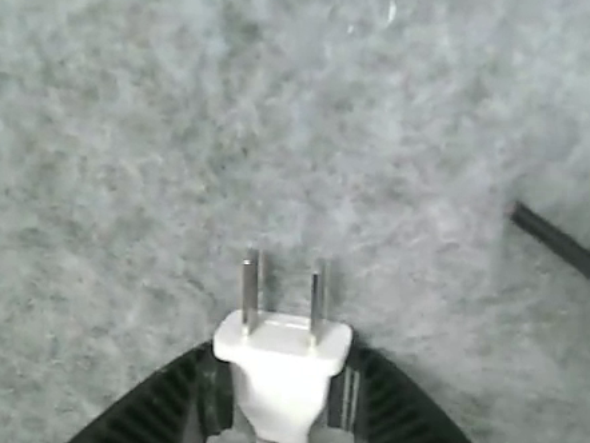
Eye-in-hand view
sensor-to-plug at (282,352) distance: 4.5 in
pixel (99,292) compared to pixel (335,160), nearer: pixel (335,160)
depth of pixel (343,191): 4.5 in
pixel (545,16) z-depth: 3.8 in
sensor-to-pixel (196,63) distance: 4.3 in
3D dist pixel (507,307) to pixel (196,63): 2.9 in
